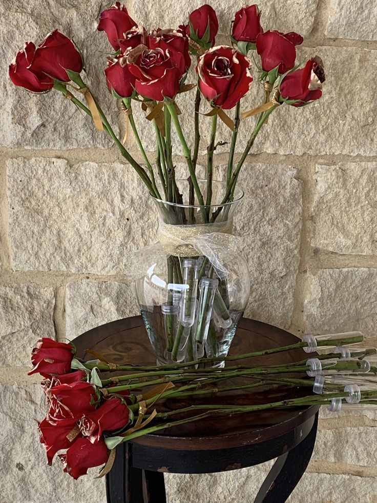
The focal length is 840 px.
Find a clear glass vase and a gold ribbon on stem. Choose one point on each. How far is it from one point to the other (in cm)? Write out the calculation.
Clear glass vase: pixel (194, 280), depth ~ 122.7 cm
Gold ribbon on stem: pixel (92, 108), depth ~ 123.7 cm
Difference in the image plane ~ 29.3 cm
Depth difference = 123.7 - 122.7 = 1.0 cm
Straight-line distance = sqrt(difference in the image plane**2 + depth difference**2) = sqrt(29.3**2 + 1.0**2) = 29.3 cm
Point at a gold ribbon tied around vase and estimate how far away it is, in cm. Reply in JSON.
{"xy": [201, 242], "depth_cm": 120.8}
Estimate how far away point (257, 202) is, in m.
1.460
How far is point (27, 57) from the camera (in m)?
1.176
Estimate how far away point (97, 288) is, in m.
1.496
